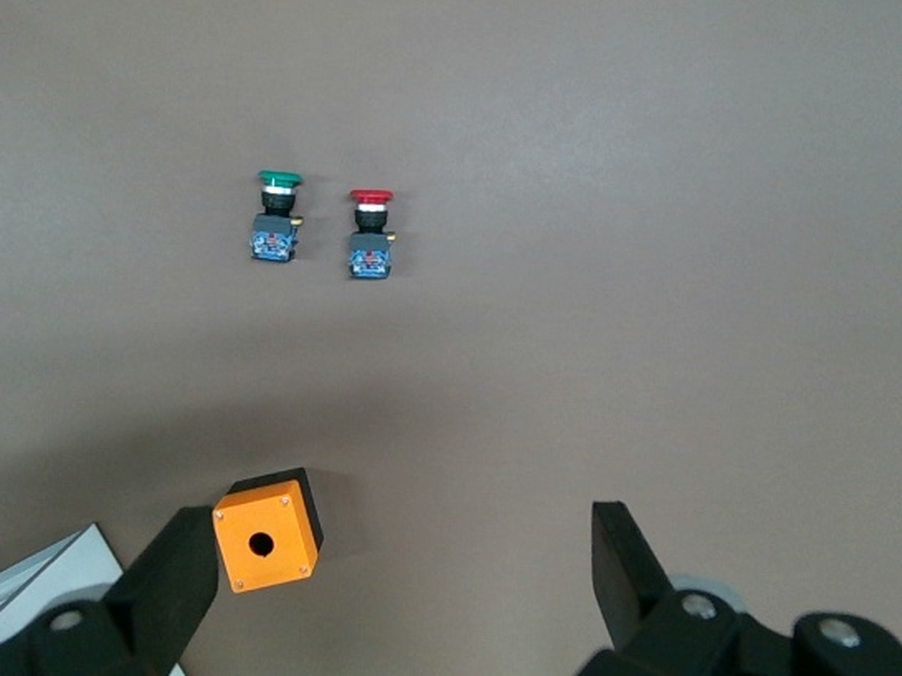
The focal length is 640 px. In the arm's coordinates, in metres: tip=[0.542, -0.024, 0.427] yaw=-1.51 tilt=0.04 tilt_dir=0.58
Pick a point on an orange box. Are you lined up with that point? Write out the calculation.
Orange box: pixel (268, 528)
Going straight down, the gripper lands at: (439, 308)
Gap right in the picture ~ -0.149 m
Gap up in the picture ~ -0.183 m
Picture right, in the arm's axes = (cos(yaw), sin(yaw)) = (cos(-1.51), sin(-1.51)) = (0.061, -0.998)
Picture up, in the arm's axes = (-sin(yaw), cos(yaw)) = (0.998, 0.061)
Move = gap right * picture right + gap up * picture up = -0.149 * (0.061, -0.998) + (-0.183) * (0.998, 0.061) = (-0.192, 0.138) m
Goal = tip + move = (0.542, -0.024) + (-0.192, 0.138) = (0.350, 0.114) m
Distance to move = sqrt((-0.192)**2 + 0.138**2) = 0.236 m
Lined up (within 0.02 m)? 0.236 >= 0.02, so no
